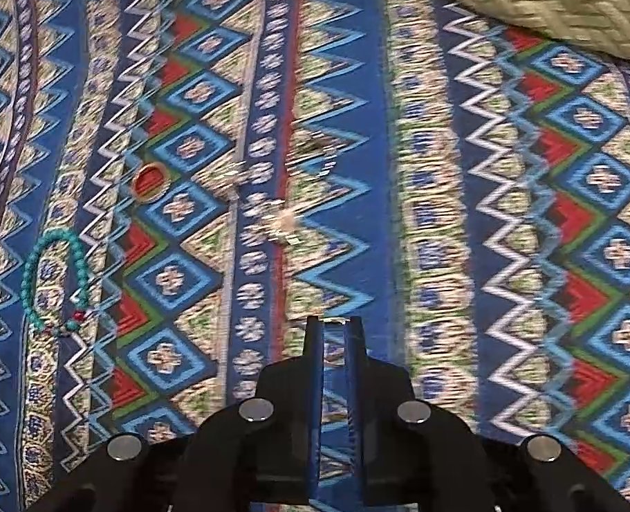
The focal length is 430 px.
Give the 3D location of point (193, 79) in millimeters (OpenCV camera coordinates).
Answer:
(-73, -103, 231)

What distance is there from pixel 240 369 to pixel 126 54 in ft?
0.723

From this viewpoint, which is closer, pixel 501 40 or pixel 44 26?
pixel 501 40

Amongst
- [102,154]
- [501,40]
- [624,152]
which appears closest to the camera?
[624,152]

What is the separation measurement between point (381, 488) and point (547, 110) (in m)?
0.190

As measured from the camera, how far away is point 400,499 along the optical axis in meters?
0.074

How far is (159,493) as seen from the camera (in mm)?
72

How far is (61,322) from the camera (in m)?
0.205

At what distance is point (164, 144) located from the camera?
22.1 cm

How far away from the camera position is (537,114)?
7.19 inches

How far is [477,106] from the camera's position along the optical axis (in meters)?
0.190

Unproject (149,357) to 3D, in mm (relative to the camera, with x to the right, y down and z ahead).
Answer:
(-78, 49, 189)

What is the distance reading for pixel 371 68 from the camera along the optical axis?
20.8 centimetres

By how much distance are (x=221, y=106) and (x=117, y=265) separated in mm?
102

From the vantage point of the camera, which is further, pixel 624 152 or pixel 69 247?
pixel 69 247

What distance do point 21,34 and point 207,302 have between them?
0.901 feet

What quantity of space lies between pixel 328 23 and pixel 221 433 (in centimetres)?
22.4

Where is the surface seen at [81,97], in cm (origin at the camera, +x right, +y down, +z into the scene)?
(-16.4, -10.7, 25.0)

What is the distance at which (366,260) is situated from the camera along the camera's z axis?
0.594 ft

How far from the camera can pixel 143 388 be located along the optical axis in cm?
18.5

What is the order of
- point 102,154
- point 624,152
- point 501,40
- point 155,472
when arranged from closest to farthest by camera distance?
point 155,472 → point 624,152 → point 501,40 → point 102,154

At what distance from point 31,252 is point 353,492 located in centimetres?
22.5
